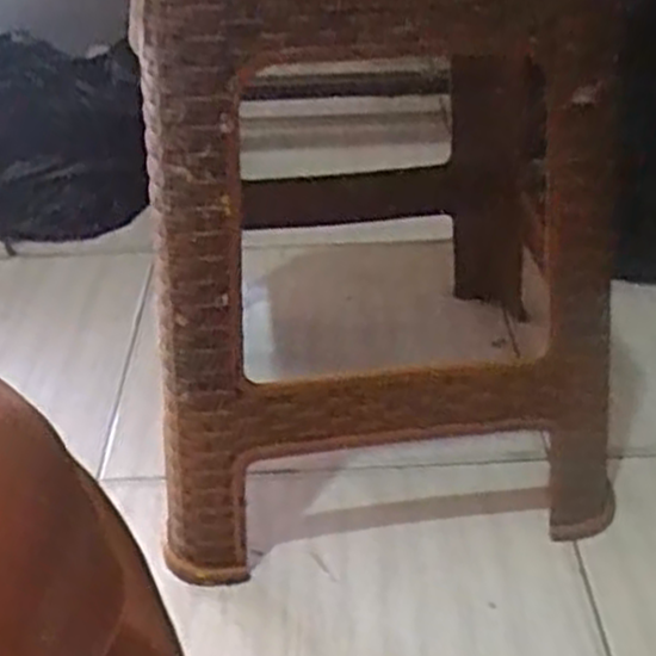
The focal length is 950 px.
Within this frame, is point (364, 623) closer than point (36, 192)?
Yes

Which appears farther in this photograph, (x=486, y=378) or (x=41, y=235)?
(x=41, y=235)

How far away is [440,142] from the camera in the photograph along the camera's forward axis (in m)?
1.343

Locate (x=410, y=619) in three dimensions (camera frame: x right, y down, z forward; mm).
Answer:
(61, 216, 697)

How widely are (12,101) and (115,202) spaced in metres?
0.155

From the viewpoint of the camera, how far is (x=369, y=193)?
0.921 metres

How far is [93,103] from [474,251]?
50.4 cm

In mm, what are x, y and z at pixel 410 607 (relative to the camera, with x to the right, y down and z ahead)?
(62, 209, 704)

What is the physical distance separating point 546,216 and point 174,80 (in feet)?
1.401

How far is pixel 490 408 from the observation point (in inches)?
26.48

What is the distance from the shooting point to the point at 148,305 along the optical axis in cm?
62.1

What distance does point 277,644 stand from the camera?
0.679 m

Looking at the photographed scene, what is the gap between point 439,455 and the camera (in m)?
0.813

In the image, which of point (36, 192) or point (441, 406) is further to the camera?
point (36, 192)

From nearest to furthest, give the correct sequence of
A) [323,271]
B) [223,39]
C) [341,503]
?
[223,39] < [341,503] < [323,271]

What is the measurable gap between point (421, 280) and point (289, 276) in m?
0.156

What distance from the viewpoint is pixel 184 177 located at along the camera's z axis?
0.564 m

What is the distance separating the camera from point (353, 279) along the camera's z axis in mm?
1077

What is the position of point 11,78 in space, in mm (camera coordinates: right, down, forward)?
(-358, -283, 1099)

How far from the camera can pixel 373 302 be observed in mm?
1038

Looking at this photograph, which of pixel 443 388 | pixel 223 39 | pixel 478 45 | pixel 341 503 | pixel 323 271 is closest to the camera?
pixel 223 39

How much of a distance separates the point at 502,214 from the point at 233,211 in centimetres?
37.8

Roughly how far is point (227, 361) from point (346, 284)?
1.440 feet
